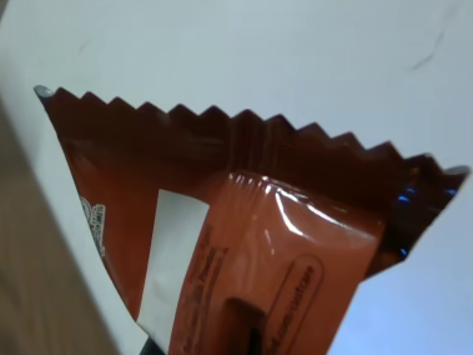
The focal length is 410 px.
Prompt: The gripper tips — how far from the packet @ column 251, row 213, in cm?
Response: 3.6 centimeters

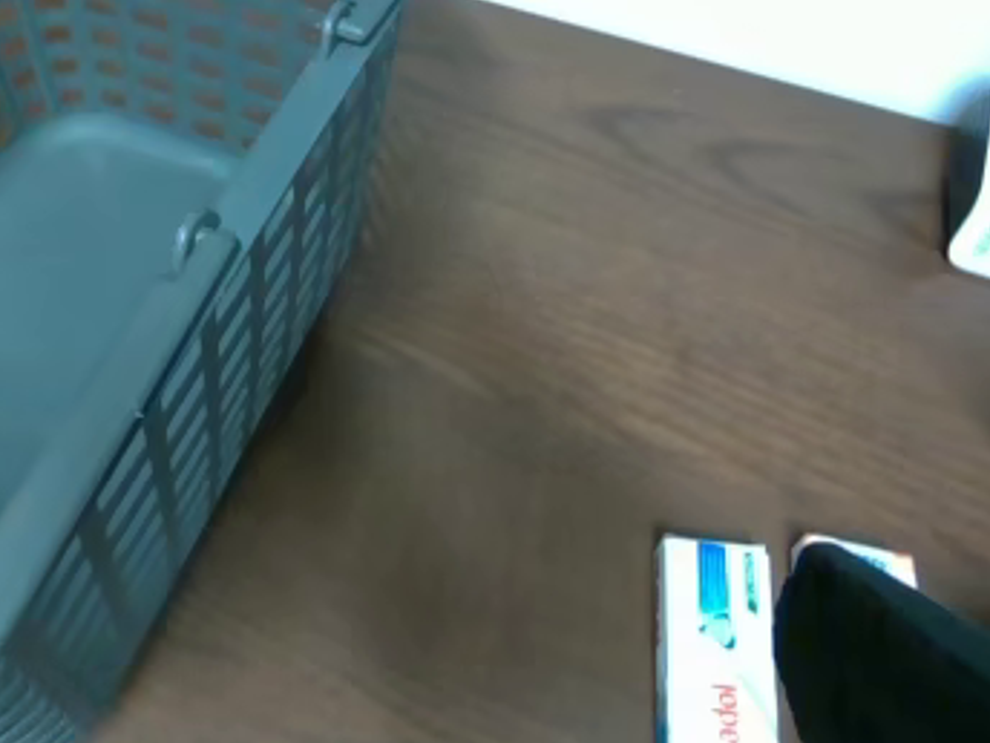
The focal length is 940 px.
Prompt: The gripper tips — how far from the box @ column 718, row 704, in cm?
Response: 39.7 centimeters

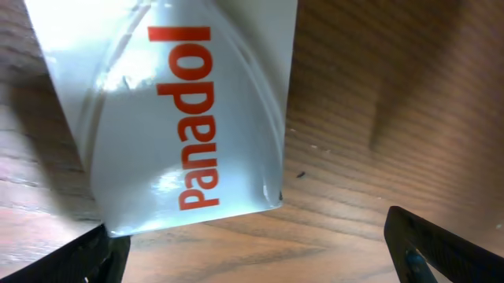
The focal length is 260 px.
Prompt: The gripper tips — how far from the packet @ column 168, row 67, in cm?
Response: 6.5 centimeters

